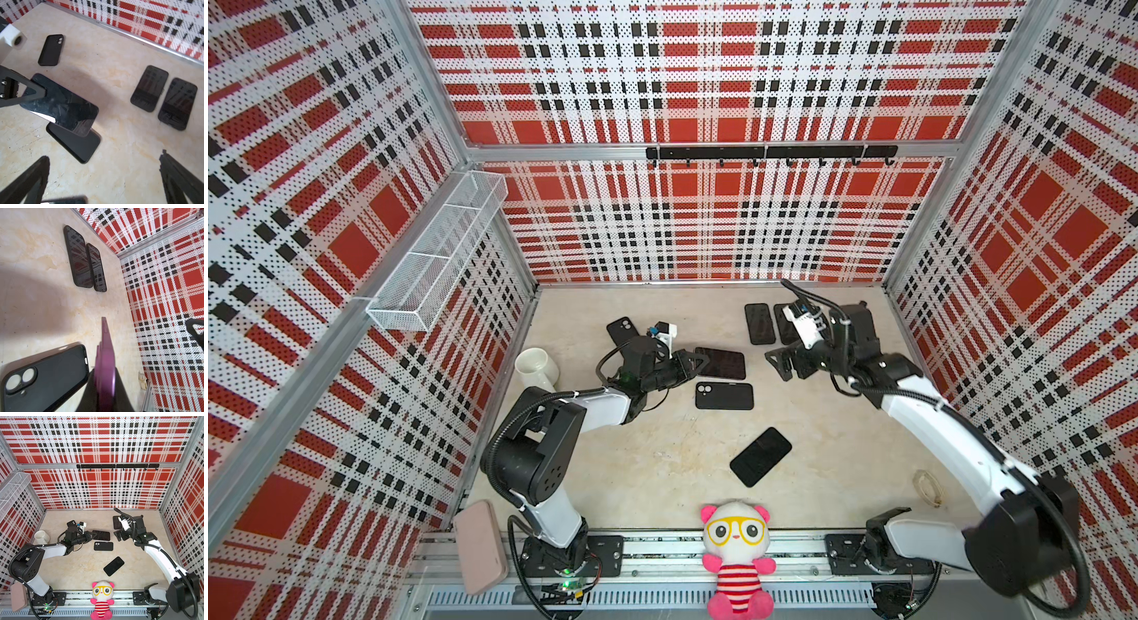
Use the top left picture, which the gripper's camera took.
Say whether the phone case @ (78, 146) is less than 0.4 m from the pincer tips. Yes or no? Yes
